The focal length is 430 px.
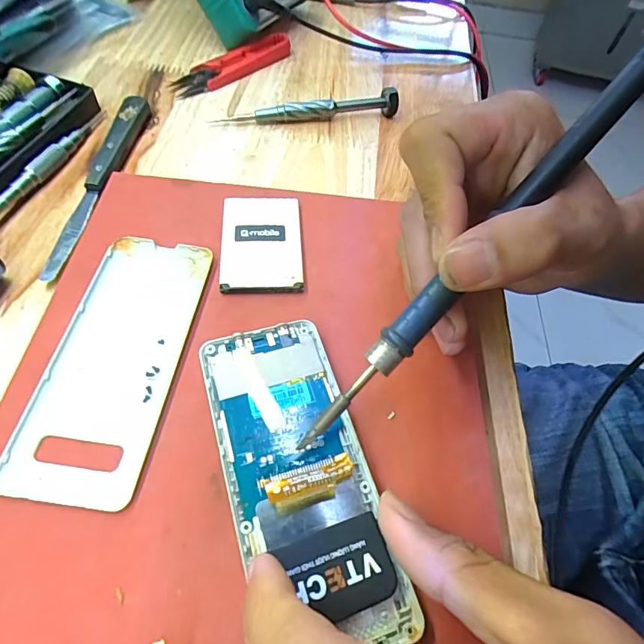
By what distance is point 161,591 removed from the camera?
141mm

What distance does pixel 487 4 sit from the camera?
61.62 inches

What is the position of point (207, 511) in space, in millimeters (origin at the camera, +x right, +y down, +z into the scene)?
(-41, 68, 155)

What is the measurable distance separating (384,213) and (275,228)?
0.062m

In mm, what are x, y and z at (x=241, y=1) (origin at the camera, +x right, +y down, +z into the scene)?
(-56, -224, 302)

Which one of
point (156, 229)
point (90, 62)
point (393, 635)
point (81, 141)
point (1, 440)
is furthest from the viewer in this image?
point (90, 62)

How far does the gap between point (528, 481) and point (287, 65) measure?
324 mm

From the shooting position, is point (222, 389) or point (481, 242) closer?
point (481, 242)

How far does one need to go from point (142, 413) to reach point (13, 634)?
0.244ft

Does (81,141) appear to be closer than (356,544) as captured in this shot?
No

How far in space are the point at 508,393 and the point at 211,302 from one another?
14.2 cm

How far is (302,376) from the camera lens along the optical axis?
0.584 ft

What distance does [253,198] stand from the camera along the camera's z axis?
0.764 feet

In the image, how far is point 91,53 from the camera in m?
0.315

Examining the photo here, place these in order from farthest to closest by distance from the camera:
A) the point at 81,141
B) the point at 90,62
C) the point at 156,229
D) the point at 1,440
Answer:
the point at 90,62, the point at 81,141, the point at 156,229, the point at 1,440

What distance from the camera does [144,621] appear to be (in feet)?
0.445

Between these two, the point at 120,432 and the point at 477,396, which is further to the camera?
the point at 477,396

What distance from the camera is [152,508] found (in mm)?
153

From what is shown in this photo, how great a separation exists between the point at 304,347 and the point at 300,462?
4.8 centimetres

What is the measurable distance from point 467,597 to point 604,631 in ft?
0.096

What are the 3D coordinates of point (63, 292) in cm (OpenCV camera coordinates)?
(-12.3, -1.4, 20.5)

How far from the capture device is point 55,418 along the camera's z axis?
0.548ft

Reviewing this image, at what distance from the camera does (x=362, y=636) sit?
134 millimetres
